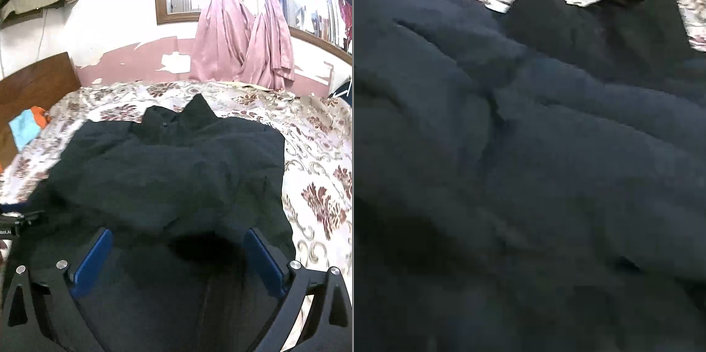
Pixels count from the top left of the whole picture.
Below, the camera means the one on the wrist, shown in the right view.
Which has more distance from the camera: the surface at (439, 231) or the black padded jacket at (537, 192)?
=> The black padded jacket at (537, 192) is further away.
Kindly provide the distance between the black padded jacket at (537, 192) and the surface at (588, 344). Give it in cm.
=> Around 9.0 cm, point to point.
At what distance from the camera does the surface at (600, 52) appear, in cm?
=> Close to 39.8 cm.
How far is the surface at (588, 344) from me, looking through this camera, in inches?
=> It's about 7.3 in away.
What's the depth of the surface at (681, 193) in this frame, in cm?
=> 24.4 cm from the camera.
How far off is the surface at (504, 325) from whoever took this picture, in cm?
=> Roughly 17.6 cm.
